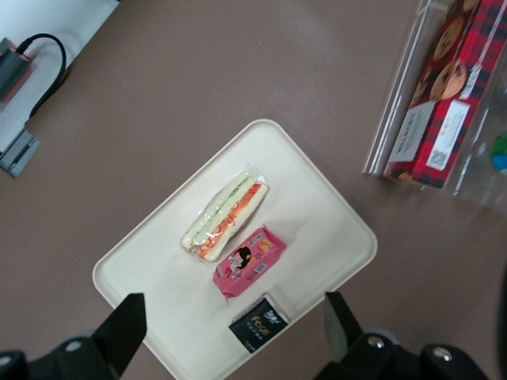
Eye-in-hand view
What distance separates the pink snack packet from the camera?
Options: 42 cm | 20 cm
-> 42 cm
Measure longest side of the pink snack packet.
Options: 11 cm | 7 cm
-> 11 cm
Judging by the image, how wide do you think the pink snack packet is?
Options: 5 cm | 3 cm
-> 5 cm
